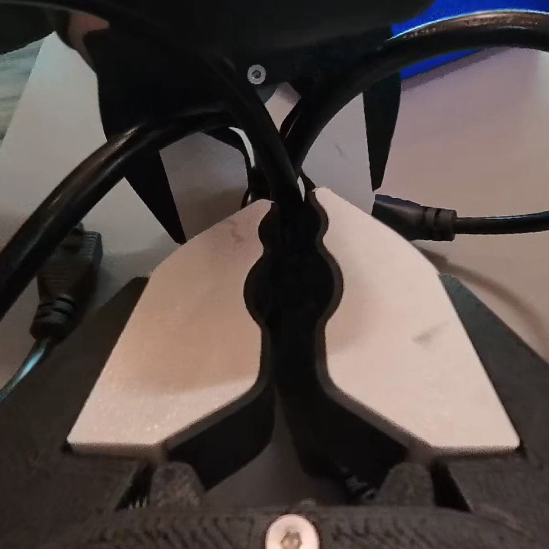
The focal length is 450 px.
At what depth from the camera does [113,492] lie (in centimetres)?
6.2

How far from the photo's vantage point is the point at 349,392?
73mm

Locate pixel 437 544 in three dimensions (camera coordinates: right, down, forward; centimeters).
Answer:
(1.8, 2.9, 5.3)

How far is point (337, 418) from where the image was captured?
0.238ft

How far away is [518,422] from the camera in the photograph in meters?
0.07

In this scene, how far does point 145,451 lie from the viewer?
0.07 meters

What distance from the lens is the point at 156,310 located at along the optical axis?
8.9cm

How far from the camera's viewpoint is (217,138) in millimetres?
142

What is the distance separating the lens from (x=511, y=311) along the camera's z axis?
0.22 metres

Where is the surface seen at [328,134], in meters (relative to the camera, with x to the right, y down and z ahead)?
(0.019, -0.048, 0.149)

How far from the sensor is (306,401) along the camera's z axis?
0.18 m
